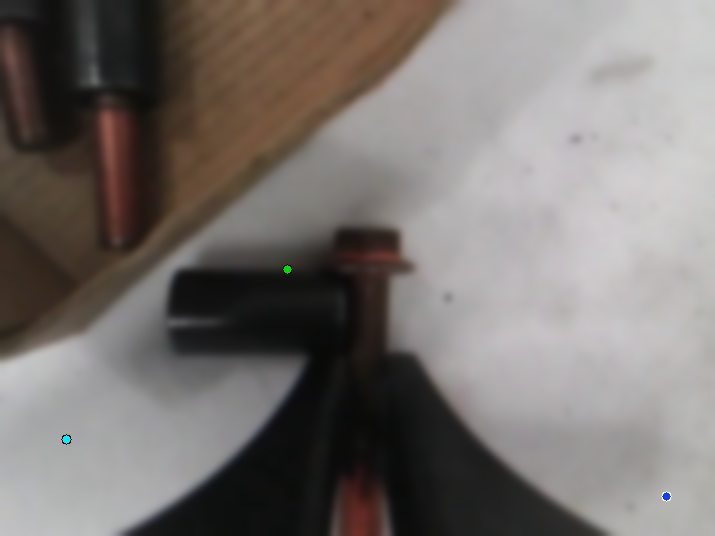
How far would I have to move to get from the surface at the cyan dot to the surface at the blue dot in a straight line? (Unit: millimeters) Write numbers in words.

One hundred thirty-seven millimetres

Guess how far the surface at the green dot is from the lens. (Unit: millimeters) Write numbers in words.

One hundred fifteen millimetres

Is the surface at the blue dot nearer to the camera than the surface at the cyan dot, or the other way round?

The surface at the cyan dot

